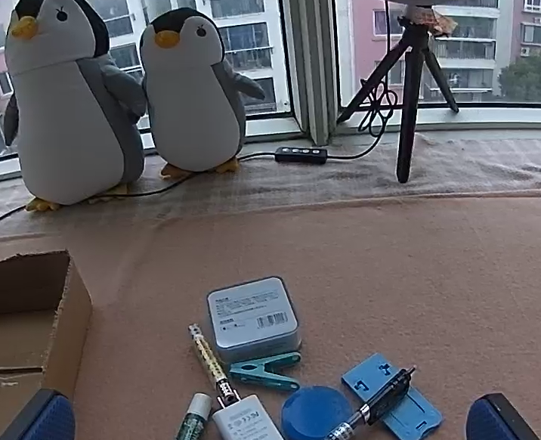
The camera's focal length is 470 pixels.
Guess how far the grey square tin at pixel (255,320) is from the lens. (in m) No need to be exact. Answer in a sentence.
The camera is separated from the grey square tin at pixel (255,320) by 0.37 m.
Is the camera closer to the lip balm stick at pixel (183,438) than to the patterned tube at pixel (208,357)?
yes
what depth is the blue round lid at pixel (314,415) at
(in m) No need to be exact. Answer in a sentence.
The scene depth at the blue round lid at pixel (314,415) is 0.30 m.
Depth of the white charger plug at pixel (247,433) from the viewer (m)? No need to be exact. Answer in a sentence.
From the lens, the white charger plug at pixel (247,433) is about 0.29 m away.
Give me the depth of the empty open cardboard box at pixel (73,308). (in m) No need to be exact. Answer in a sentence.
Relative to the camera, the empty open cardboard box at pixel (73,308) sits at a depth of 0.37 m.
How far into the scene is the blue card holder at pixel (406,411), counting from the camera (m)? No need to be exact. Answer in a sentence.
The camera is separated from the blue card holder at pixel (406,411) by 0.30 m.
